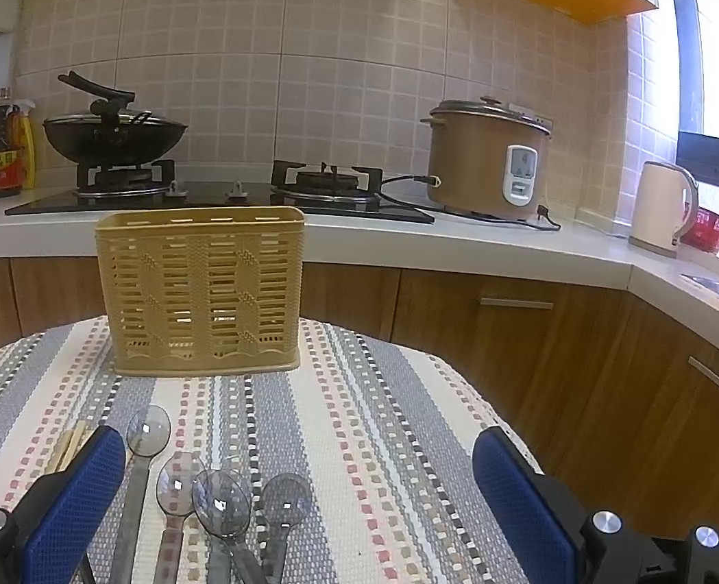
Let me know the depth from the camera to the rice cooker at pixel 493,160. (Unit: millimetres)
795 mm or so.
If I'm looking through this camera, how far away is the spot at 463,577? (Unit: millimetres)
200 mm.
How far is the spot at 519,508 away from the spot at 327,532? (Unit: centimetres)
~18.2 cm
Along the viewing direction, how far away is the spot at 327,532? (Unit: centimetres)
It's 22.6 cm away.
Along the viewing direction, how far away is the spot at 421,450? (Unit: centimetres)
It's roughly 30.5 cm from the lens.
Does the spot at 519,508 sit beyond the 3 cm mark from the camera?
Yes.
